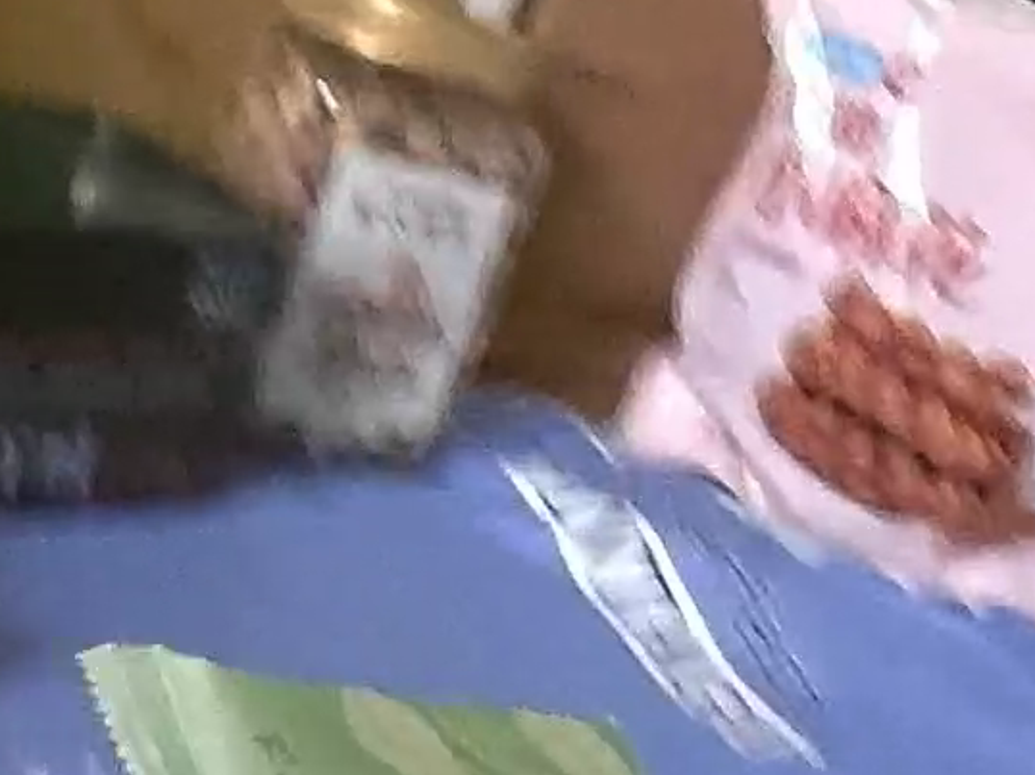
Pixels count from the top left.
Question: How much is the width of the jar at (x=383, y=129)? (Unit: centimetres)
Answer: About 9.8 centimetres.

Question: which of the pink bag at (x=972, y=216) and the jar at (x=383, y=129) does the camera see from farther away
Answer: The farther one is the pink bag.

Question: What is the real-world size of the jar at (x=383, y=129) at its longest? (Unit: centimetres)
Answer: About 14.0 centimetres, I think.

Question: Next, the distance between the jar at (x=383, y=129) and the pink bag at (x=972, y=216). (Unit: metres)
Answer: Somewhere around 0.221 metres.

